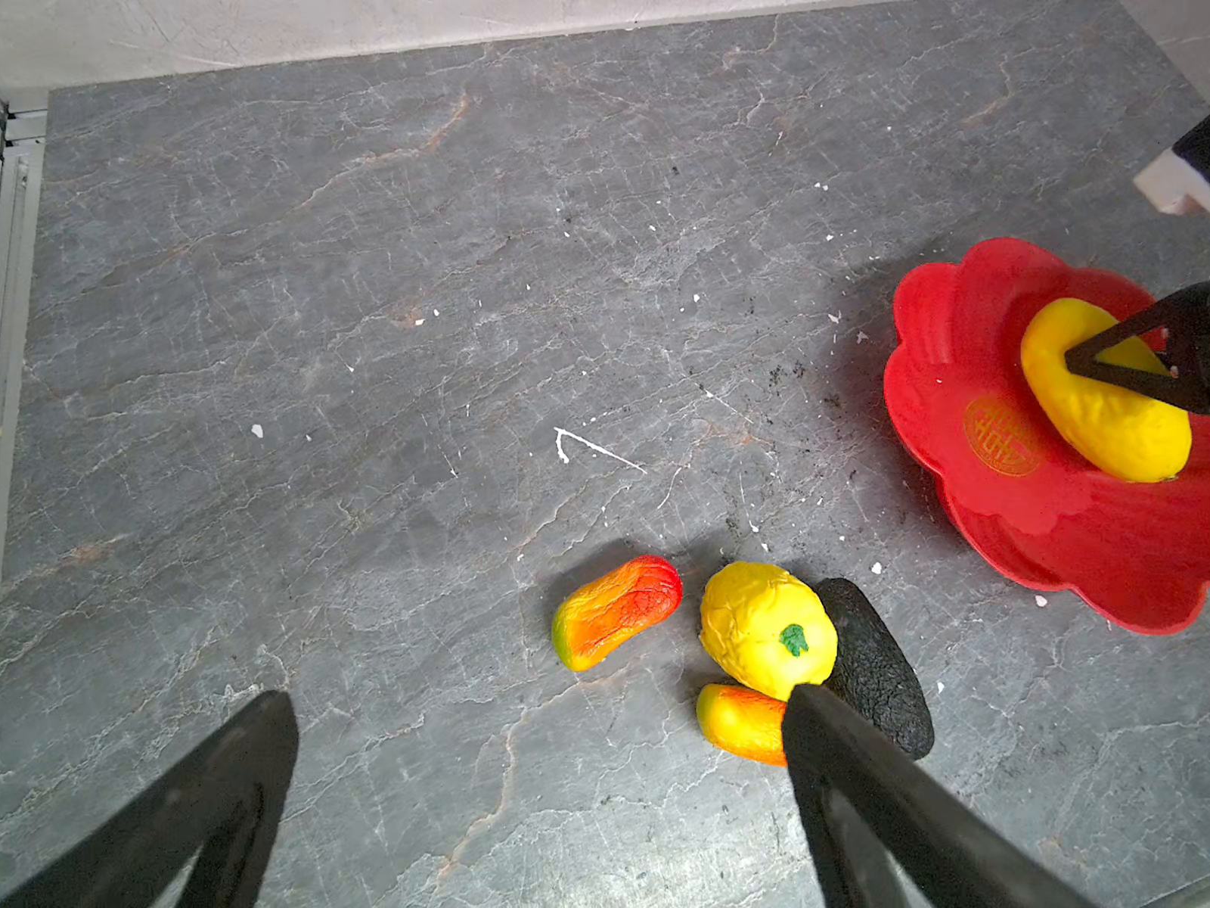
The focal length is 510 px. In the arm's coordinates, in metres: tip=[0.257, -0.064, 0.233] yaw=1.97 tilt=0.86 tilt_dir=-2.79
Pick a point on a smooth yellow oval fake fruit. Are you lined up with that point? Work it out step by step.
Smooth yellow oval fake fruit: at (767, 635)
Spot straight below the gripper: (519, 681)
Gap right in the picture ≈ 0.127 m
Gap up in the picture ≈ 0.021 m
Picture right, in the arm's axes = (cos(yaw), sin(yaw)) = (cos(1.97), sin(1.97)) = (-0.389, 0.921)
Picture up, in the arm's axes = (-sin(yaw), cos(yaw)) = (-0.921, -0.389)
Move = gap right · picture right + gap up · picture up = 0.127 · (-0.389, 0.921) + 0.021 · (-0.921, -0.389) = (-0.069, 0.109) m
Target = tip + move = (0.257, -0.064) + (-0.069, 0.109) = (0.188, 0.045) m
Length of the move = √((-0.069)² + 0.109²) = 0.129 m
Lined up (within 0.02 m)? 0.129 ≥ 0.02, so no
